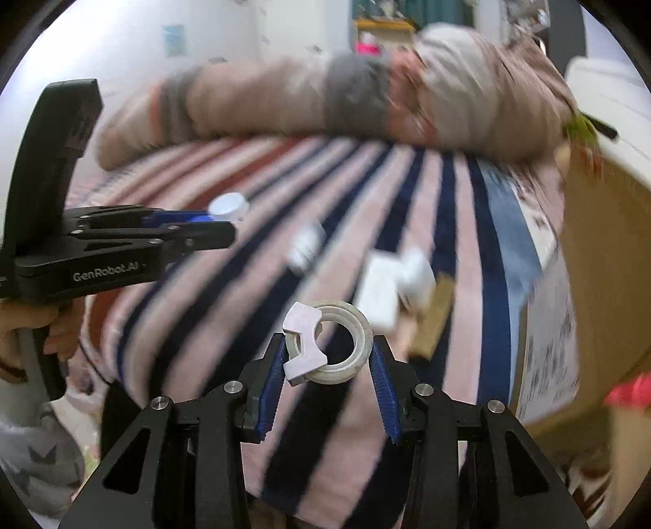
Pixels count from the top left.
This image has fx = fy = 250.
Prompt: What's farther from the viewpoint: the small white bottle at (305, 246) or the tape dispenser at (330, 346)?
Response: the small white bottle

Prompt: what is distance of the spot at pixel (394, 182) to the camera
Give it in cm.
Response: 37.8 cm

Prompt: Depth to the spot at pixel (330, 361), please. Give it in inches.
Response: 7.1 in

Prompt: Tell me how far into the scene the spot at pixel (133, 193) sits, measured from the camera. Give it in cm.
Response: 42.1 cm

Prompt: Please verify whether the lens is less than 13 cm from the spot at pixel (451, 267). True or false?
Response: false

